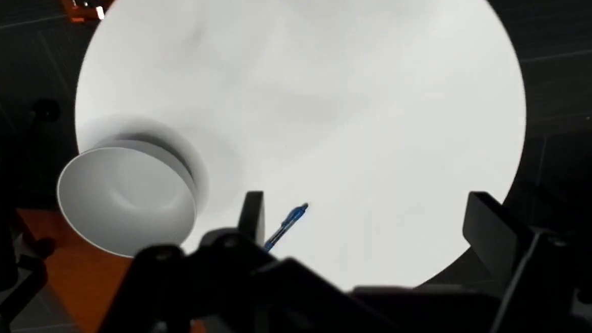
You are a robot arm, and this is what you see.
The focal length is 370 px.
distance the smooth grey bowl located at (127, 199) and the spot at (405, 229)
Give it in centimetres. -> The 3D distance between the smooth grey bowl located at (127, 199) and the spot at (405, 229) comes to 41.5cm.
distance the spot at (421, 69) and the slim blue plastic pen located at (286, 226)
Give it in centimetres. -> The 3D distance between the spot at (421, 69) and the slim blue plastic pen located at (286, 226) comes to 28.8cm.
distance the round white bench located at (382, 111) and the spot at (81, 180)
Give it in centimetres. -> The 3D distance between the round white bench located at (382, 111) and the spot at (81, 180) comes to 40.7cm.
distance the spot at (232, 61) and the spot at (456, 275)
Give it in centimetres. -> The 3D distance between the spot at (232, 61) and the spot at (456, 275) comes to 163.3cm.
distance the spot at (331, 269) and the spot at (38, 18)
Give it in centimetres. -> The 3D distance between the spot at (331, 269) and the spot at (38, 18) comes to 128.3cm.
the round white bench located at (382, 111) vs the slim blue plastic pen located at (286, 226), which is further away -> Comparing how far the round white bench located at (382, 111) and the slim blue plastic pen located at (286, 226) are from the camera, the farther is the slim blue plastic pen.
